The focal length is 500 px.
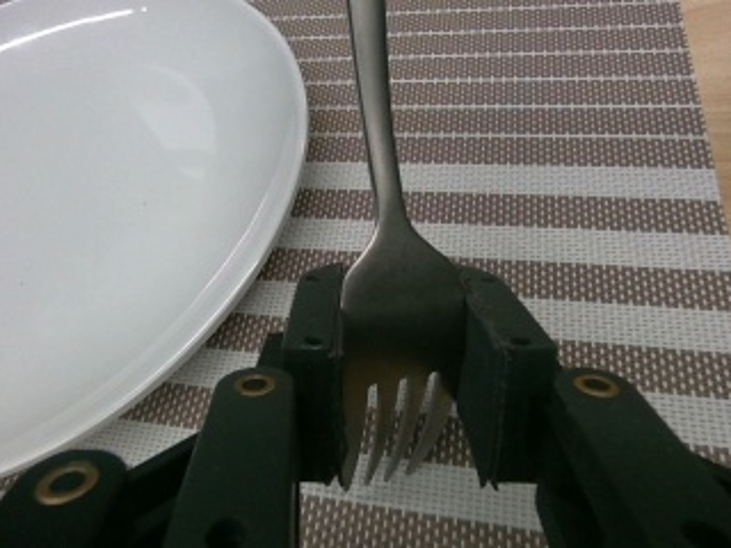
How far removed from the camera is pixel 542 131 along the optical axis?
0.524ft

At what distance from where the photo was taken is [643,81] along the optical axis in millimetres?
163

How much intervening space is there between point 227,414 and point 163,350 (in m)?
0.068

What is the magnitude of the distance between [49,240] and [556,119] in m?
0.172

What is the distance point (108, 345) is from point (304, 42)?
0.445 ft

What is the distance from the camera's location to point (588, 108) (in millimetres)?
161

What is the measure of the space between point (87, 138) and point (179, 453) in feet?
0.528

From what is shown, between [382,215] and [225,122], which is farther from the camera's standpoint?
[225,122]

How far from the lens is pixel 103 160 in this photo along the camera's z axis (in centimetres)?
17.6

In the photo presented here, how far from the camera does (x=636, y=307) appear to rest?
0.130 metres

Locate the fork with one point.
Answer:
[375, 138]

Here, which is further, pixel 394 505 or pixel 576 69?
pixel 576 69

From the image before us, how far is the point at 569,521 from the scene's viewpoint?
0.208 feet

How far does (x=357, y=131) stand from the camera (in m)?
0.171

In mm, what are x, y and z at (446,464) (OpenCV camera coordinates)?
(19, 45, 118)

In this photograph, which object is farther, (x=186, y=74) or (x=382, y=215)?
(x=186, y=74)

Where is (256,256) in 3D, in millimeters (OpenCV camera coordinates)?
(-29, -5, 130)

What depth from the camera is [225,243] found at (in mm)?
145
